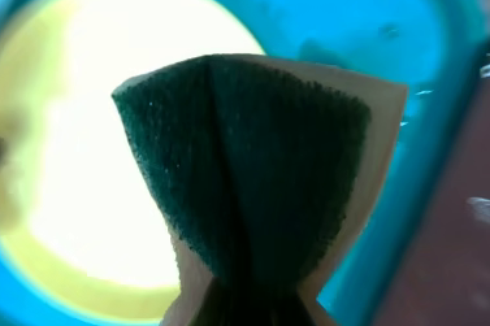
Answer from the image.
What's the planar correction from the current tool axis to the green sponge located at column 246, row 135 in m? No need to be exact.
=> 0.00 m left; 0.04 m up.
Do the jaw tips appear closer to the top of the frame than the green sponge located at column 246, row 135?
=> No.
